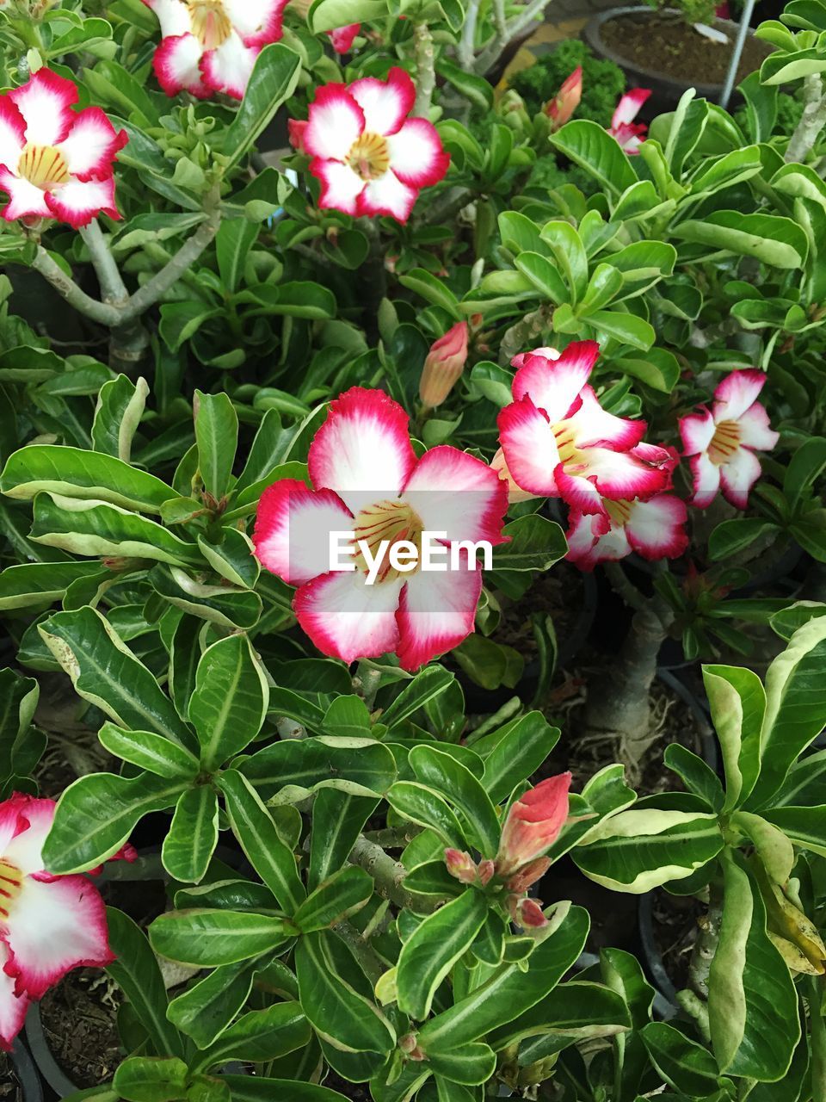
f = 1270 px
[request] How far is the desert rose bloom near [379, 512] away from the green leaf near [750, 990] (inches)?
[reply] 6.5
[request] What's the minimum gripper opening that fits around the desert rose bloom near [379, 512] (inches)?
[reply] 2.6
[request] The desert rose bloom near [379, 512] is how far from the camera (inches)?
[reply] 13.9
